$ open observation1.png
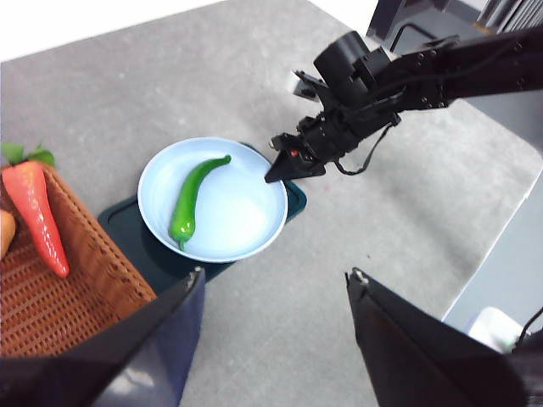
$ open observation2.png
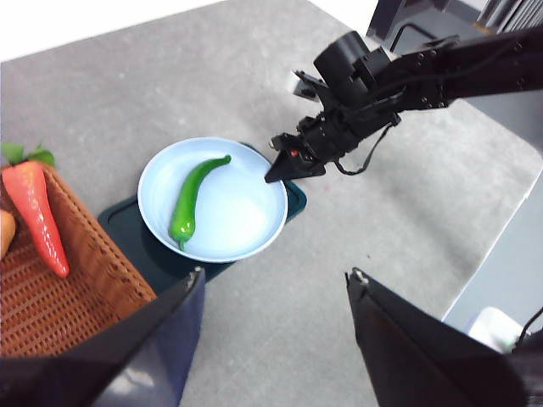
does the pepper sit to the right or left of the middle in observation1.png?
left
